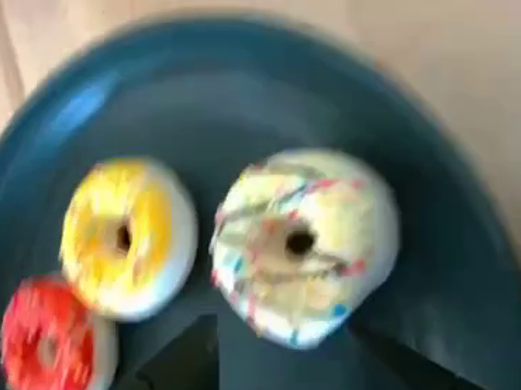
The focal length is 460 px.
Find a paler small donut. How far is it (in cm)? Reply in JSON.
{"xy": [128, 237], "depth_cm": 17.0}
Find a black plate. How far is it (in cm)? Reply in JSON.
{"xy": [206, 92], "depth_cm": 16.2}
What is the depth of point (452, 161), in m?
0.121
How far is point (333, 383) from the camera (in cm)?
14.2
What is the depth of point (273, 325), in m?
0.133
